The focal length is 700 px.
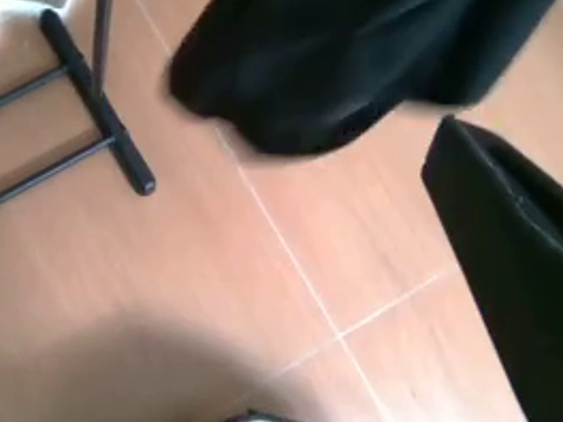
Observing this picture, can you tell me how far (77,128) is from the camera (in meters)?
1.294

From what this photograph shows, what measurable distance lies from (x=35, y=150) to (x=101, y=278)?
10.78 inches

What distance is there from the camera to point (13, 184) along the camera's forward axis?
1.230 meters

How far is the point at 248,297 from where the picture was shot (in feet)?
4.339

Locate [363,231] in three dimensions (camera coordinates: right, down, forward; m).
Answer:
(0.149, 0.037, 1.412)

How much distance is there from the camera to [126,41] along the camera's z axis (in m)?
1.361

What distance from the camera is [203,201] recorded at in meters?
1.337

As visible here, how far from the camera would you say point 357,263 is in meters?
1.396

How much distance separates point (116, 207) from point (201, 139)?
0.707 feet

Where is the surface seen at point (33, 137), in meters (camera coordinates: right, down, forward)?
(-0.469, -0.139, 1.265)

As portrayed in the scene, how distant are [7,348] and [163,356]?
27.8cm

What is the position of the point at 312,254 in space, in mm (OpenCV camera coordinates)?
(52, 81, 1374)

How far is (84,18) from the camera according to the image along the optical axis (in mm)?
1341

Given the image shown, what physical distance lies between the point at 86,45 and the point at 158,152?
0.262 meters

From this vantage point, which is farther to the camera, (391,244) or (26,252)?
(391,244)

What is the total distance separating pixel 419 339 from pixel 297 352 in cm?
23.2

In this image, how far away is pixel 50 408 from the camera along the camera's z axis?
1181 mm

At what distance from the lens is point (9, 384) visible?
1.169 metres

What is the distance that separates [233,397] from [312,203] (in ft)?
1.296

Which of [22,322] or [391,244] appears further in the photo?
[391,244]
